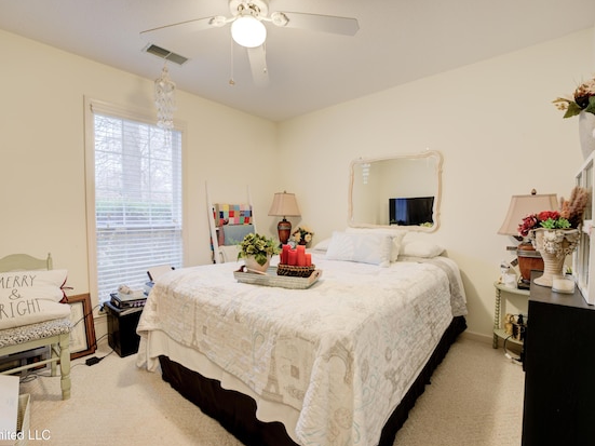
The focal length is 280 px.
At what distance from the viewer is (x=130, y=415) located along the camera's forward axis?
1.74 m

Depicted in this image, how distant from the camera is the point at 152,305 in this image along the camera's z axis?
2072 millimetres

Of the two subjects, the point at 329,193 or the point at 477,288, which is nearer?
the point at 477,288

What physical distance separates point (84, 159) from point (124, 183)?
1.24 ft

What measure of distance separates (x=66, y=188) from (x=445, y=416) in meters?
3.38

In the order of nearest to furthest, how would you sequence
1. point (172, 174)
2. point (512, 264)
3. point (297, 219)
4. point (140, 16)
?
point (140, 16) → point (512, 264) → point (172, 174) → point (297, 219)

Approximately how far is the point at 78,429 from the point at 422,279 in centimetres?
228

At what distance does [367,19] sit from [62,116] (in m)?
2.65

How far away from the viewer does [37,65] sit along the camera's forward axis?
7.83 feet

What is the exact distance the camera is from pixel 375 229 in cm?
326

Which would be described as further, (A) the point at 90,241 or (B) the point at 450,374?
(A) the point at 90,241

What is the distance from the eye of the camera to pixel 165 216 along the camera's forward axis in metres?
3.22

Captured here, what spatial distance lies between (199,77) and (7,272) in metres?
2.31

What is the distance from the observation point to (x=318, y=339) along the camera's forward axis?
3.70ft

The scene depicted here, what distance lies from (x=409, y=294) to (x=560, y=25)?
2.35 m

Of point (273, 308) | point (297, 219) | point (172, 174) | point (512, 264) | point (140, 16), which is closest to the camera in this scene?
point (273, 308)

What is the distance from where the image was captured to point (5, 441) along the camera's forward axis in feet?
3.74

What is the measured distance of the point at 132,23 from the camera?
2120 mm

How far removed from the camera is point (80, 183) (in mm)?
2622

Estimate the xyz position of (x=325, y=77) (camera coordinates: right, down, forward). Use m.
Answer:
(0.29, -1.50, 2.93)

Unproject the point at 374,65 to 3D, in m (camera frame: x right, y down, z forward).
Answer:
(0.73, -1.49, 2.69)

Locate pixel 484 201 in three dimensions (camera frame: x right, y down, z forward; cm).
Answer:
(175, -20, 264)

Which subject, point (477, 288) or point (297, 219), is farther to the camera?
point (297, 219)
